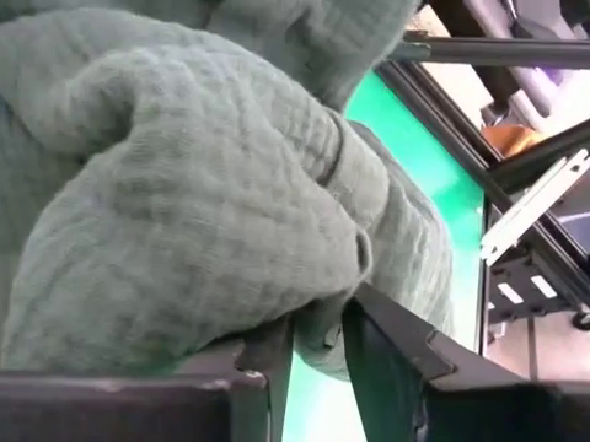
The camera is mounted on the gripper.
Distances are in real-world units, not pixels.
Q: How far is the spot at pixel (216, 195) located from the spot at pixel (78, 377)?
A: 4.5cm.
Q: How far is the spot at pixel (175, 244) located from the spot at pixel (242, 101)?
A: 3.4cm.
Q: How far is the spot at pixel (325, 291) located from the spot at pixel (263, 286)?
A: 1.5cm.
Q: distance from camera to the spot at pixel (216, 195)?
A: 7.5cm.
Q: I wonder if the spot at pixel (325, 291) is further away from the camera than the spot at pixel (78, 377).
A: Yes.
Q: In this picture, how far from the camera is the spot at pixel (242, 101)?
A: 8.4cm.
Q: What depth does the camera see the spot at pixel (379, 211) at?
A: 11.0cm.
